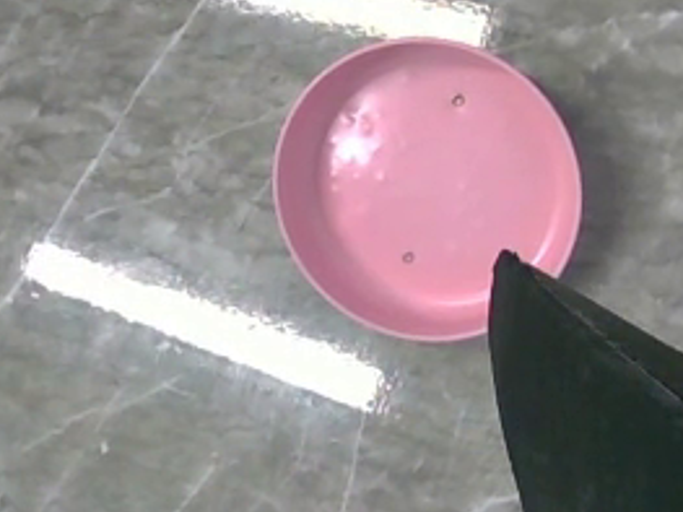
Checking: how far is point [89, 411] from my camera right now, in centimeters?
It's 46.0 centimeters away.
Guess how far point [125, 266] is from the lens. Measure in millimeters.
About 451 millimeters from the camera.
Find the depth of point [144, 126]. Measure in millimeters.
Approximately 445 millimeters.
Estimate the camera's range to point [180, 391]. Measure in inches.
Point [180, 391] sits about 17.5 inches away.
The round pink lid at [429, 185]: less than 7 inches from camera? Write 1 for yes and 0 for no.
0
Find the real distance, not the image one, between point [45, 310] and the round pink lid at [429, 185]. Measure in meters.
0.192 meters or so.
